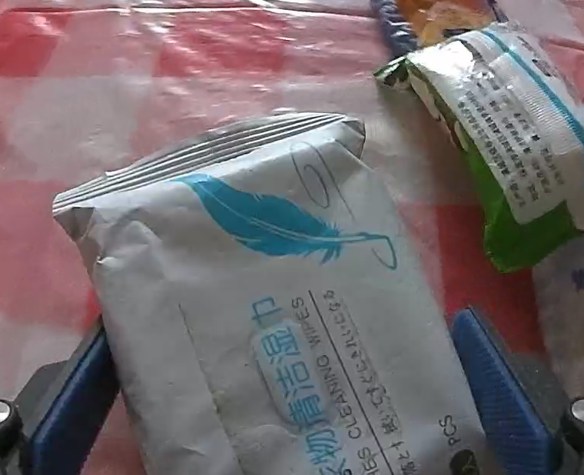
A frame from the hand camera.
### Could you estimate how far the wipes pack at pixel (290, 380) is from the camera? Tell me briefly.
Approximately 96 mm.

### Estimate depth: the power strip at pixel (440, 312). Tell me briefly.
I'd need a view that shows the power strip, and this one doesn't.

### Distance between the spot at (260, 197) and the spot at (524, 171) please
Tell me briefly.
Around 78 mm, point to point.

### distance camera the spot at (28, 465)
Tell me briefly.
Roughly 65 mm.

